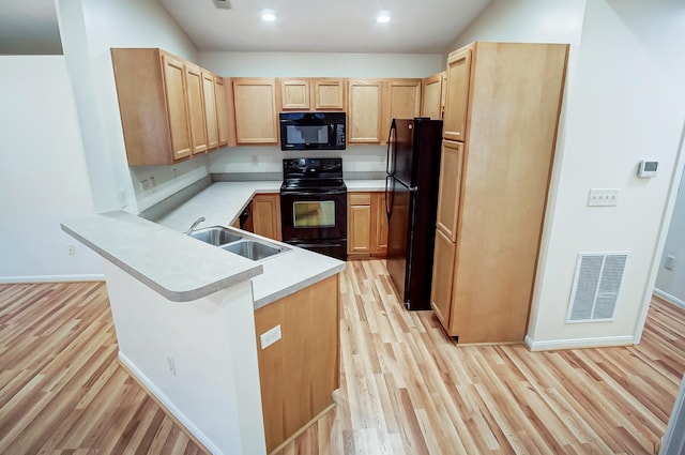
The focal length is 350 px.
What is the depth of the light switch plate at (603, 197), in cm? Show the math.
Opposite edges: (587, 197), (617, 197)
Actual size ≈ 20.0 cm
Size in the image = 617 - 587 = 30 px
Depth = focal length · actual size / size in the image = 350 · 20.0 / 30 = 233.3 cm
